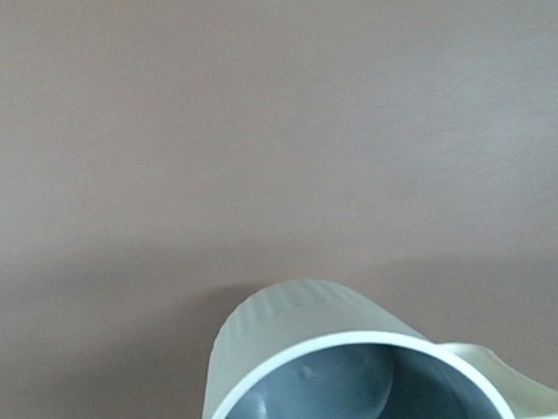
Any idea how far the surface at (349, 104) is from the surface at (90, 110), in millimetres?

roughly 130mm

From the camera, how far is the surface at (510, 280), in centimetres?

roughly 29.3cm

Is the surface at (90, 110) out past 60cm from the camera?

no

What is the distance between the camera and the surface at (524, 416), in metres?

roughly 0.156m

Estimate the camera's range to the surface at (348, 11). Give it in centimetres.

roughly 29.2cm

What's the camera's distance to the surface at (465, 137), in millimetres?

roughly 292mm

